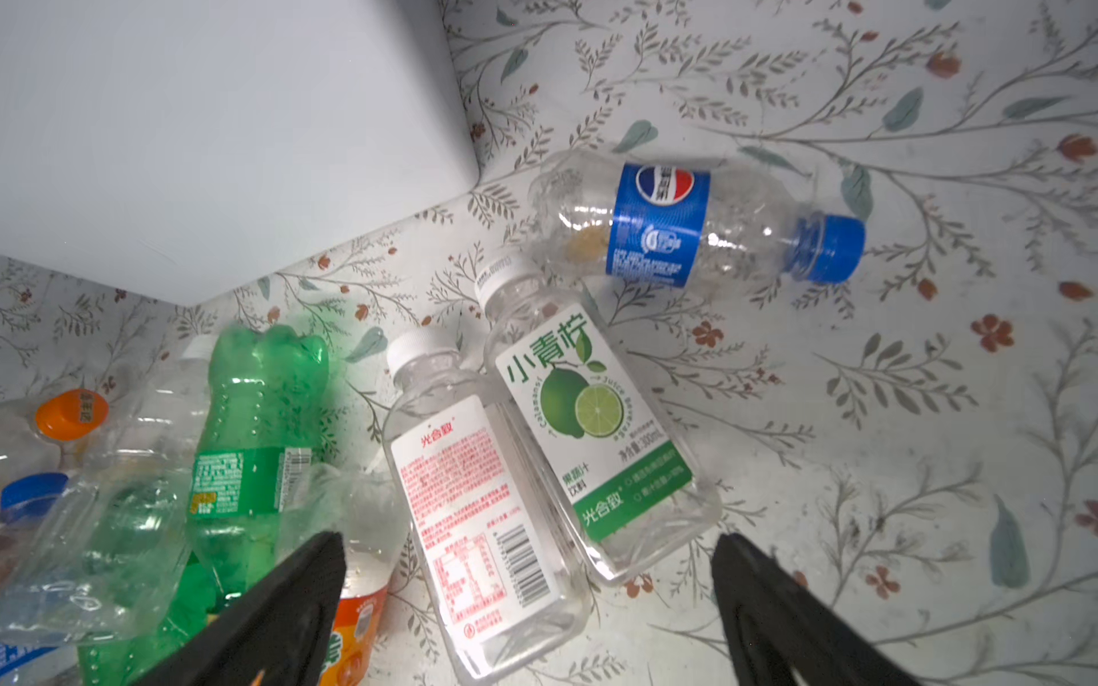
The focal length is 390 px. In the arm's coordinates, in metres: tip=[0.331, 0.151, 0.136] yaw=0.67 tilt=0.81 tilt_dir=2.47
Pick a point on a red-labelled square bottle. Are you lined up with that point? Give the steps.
Red-labelled square bottle: at (469, 505)
Where the gripper would land, going straight down: (569, 515)
Error right in the image ~ -0.045 m
Error up in the image ~ 0.005 m
Image right, in the arm's axes = (cos(yaw), sin(yaw)) = (cos(0.67), sin(0.67)) = (0.784, 0.621)
Image up, in the arm's axes = (-sin(yaw), cos(yaw)) = (-0.621, 0.784)
Move = error right * image right + error up * image up = -0.045 * (0.784, 0.621) + 0.005 * (-0.621, 0.784) = (-0.038, -0.024) m
New position = tip + move = (0.331, 0.151) + (-0.038, -0.024) = (0.293, 0.127) m
Length of the move = sqrt((-0.038)**2 + (-0.024)**2) = 0.045 m
Lined up (within 0.02 m)? 0.045 >= 0.02, so no
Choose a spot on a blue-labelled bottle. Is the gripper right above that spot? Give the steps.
Blue-labelled bottle: at (671, 226)
Where the gripper would land, going straight down: (569, 515)
Error right in the image ~ 0.055 m
Error up in the image ~ 0.118 m
Image right, in the arm's axes = (cos(yaw), sin(yaw)) = (cos(0.67), sin(0.67)) = (0.784, 0.621)
Image up, in the arm's axes = (-sin(yaw), cos(yaw)) = (-0.621, 0.784)
Move = error right * image right + error up * image up = 0.055 * (0.784, 0.621) + 0.118 * (-0.621, 0.784) = (-0.030, 0.127) m
New position = tip + move = (0.331, 0.151) + (-0.030, 0.127) = (0.301, 0.278) m
Length of the move = sqrt((-0.030)**2 + 0.127**2) = 0.130 m
Lined up (within 0.02 m)? 0.130 >= 0.02, so no
